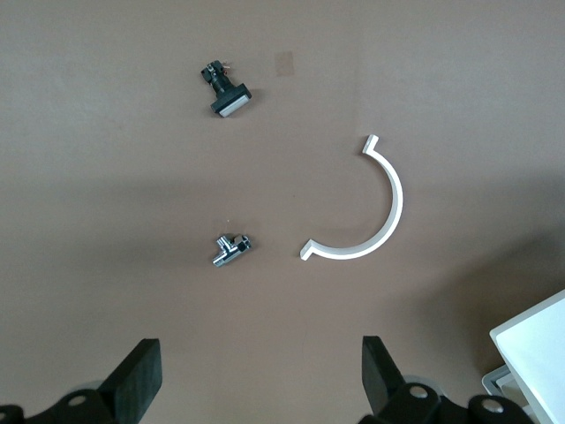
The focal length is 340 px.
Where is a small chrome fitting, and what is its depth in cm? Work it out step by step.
Location: (230, 249)
Edge pixels: (221, 235), (234, 257)
Span in pixels = √((234 - 221)² + (257 - 235)²) = 26 px
Physical span ≈ 3.6 cm
Distance = focal length × physical span / span in pixels = 340 × 3.6 / 26 = 47.1 cm
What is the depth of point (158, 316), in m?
0.53
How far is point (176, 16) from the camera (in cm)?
42.6
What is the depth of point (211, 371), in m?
0.55
